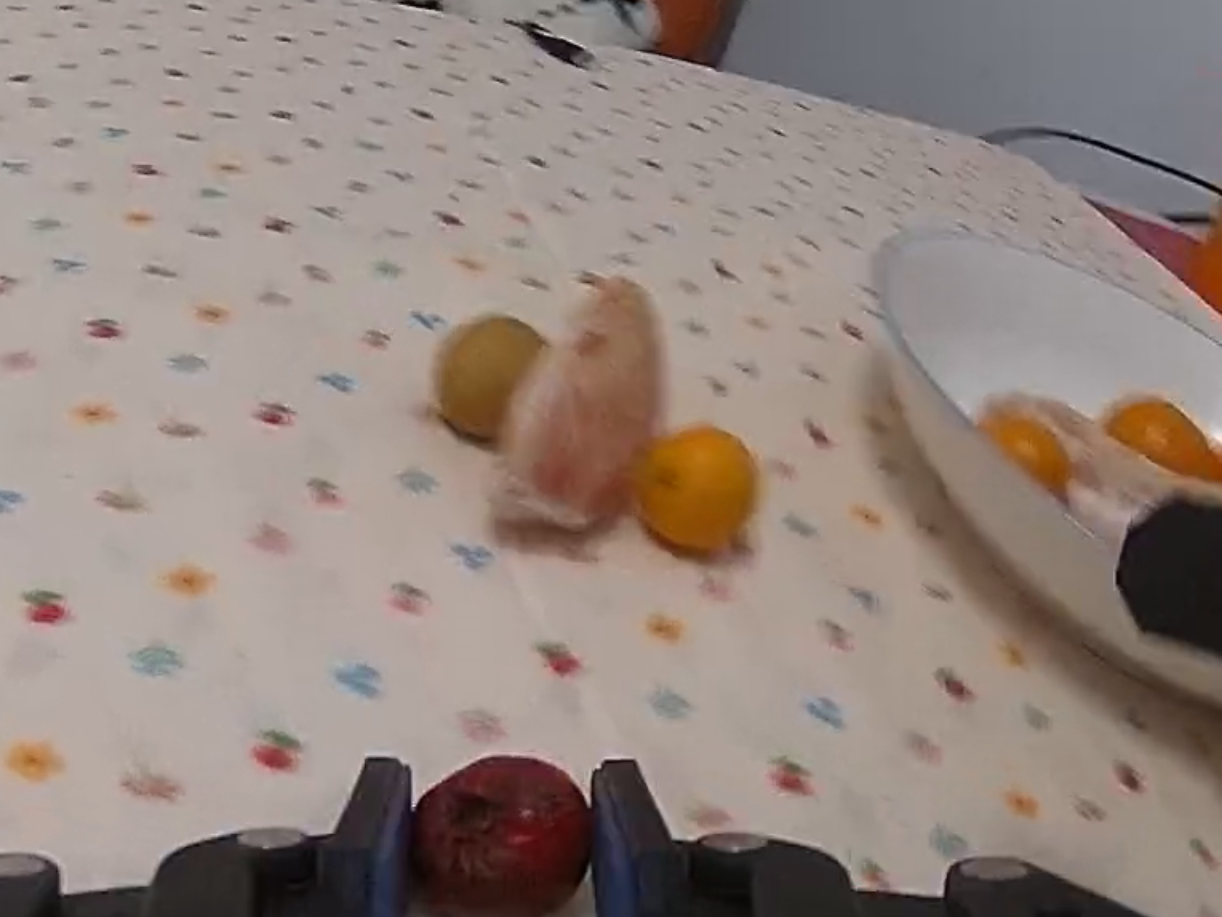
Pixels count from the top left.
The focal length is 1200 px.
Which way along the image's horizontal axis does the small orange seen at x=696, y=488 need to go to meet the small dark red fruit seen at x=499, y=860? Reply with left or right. Left
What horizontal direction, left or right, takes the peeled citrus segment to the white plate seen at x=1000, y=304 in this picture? Right
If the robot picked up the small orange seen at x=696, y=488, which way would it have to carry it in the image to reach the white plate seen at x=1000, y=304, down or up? Up
